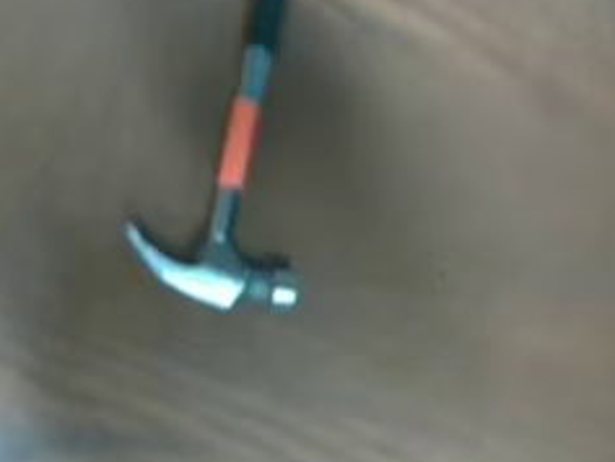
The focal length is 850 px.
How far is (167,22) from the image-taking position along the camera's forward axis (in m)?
0.33

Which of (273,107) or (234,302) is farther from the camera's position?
(273,107)

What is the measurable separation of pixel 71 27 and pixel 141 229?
0.280 feet

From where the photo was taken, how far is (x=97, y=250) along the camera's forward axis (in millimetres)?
301

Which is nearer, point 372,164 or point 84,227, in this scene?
point 84,227

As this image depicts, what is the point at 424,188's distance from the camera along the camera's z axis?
0.34 m

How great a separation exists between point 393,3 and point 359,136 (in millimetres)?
64

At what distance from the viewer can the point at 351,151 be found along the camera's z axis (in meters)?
0.34

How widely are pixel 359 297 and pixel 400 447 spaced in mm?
57

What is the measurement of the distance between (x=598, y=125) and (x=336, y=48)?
4.75 inches

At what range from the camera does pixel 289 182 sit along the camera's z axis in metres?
0.33

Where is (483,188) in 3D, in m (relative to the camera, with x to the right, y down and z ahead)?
(0.071, -0.018, 0.351)

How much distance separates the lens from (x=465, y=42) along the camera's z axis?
1.204 ft

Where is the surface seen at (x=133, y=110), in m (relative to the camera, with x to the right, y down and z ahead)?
(-0.067, -0.046, 0.319)

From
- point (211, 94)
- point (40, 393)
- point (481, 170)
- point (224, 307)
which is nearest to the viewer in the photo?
point (40, 393)

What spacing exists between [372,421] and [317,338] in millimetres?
36

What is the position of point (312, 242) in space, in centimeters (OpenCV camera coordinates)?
(0.1, 0.4, 32.5)

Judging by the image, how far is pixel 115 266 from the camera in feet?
0.99

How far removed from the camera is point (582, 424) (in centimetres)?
33.5

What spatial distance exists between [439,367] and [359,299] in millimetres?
40

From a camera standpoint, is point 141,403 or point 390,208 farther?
point 390,208

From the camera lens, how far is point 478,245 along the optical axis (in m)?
0.34

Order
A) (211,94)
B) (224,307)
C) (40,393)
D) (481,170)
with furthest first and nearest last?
(481,170) → (211,94) → (224,307) → (40,393)
